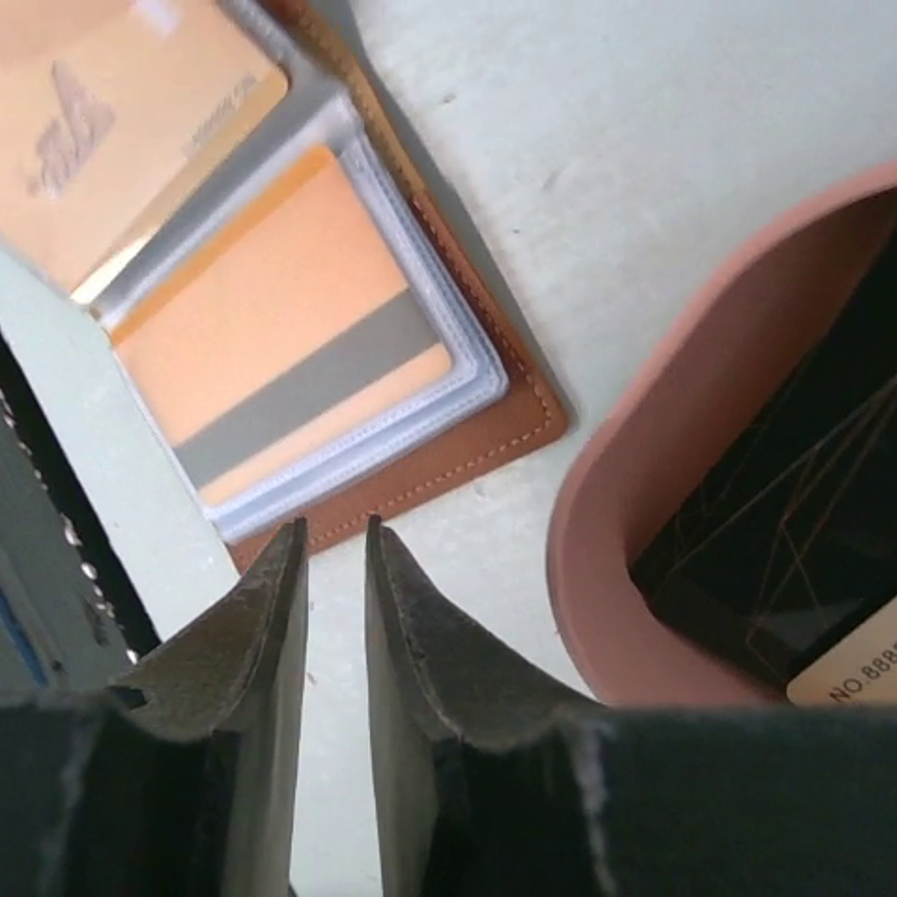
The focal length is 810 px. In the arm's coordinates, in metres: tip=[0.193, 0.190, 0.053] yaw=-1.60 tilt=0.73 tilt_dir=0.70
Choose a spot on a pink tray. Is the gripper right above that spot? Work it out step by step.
Pink tray: at (763, 309)
Going straight down, the gripper lands at: (431, 465)
Offset right in the image ≈ 0.063 m
Offset up in the image ≈ 0.048 m
Image right, in the arm's axes = (cos(yaw), sin(yaw)) = (cos(-1.60), sin(-1.60)) = (-0.029, -1.000)
Image up, in the arm's axes = (-sin(yaw), cos(yaw)) = (1.000, -0.029)
Move = offset right × image right + offset up × image up = 0.063 × (-0.029, -1.000) + 0.048 × (1.000, -0.029) = (0.046, -0.064) m
Goal = tip + move = (0.193, 0.190) + (0.046, -0.064) = (0.239, 0.126) m
Distance to move = √(0.046² + (-0.064)²) = 0.079 m
Lined up (within 0.02 m)? 0.079 ≥ 0.02, so no
